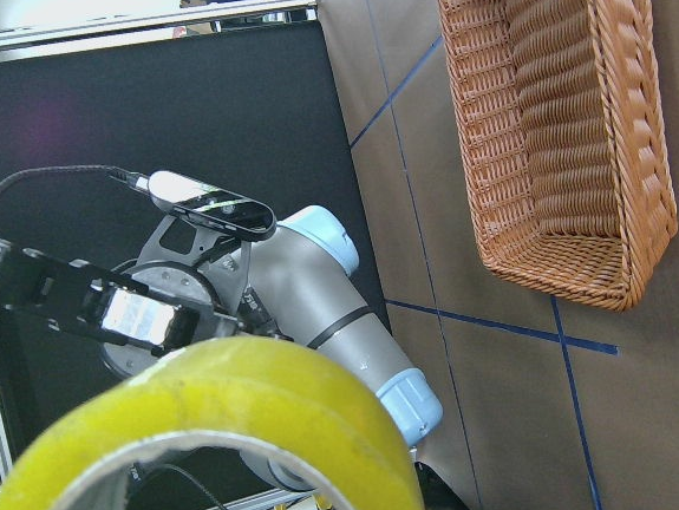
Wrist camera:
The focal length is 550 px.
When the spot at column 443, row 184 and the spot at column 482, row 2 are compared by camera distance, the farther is the spot at column 443, row 184.
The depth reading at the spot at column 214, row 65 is 136.4 centimeters.
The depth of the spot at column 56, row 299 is 34.0 centimeters.
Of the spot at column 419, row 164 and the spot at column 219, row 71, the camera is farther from the spot at column 219, row 71.
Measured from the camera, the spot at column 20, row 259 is 32.7 centimeters away.
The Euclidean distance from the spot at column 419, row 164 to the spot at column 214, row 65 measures 70.6 centimeters.
